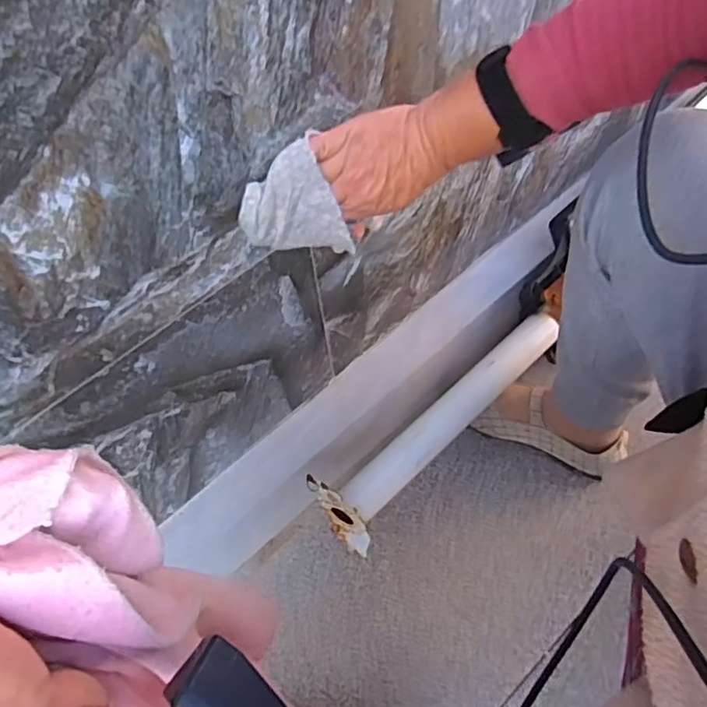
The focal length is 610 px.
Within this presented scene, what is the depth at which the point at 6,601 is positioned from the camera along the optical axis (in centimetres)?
22.4

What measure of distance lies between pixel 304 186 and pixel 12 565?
1.022 ft

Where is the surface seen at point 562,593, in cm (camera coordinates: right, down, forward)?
(25.0, 28.7, 72.8)

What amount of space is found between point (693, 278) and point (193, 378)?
1.348 ft

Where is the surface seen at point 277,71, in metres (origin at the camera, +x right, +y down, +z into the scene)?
(-0.049, -0.181, 0.391)

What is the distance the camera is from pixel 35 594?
227 millimetres

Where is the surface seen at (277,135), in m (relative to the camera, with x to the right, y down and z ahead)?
(-0.053, -0.152, 0.426)

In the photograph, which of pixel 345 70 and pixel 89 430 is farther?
pixel 89 430

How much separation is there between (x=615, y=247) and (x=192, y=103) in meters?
0.34

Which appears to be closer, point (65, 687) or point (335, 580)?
point (65, 687)

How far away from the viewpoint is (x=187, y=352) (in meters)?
0.51

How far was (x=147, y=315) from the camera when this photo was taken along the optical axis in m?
0.45

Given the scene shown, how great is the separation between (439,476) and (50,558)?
0.63 metres

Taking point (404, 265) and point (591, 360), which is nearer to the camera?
point (591, 360)

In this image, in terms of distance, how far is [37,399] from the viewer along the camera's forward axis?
1.396ft

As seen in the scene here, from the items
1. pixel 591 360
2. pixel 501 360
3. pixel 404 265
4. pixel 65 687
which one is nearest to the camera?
pixel 65 687

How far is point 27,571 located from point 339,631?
0.57 meters

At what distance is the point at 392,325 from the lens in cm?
76.8

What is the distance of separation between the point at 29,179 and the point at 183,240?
11.6cm

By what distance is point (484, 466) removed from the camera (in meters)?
0.82

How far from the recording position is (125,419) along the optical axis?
1.681 ft

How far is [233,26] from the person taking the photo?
1.149 feet

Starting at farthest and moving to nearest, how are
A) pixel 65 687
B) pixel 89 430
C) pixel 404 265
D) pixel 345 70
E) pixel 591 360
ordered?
pixel 404 265
pixel 591 360
pixel 89 430
pixel 345 70
pixel 65 687
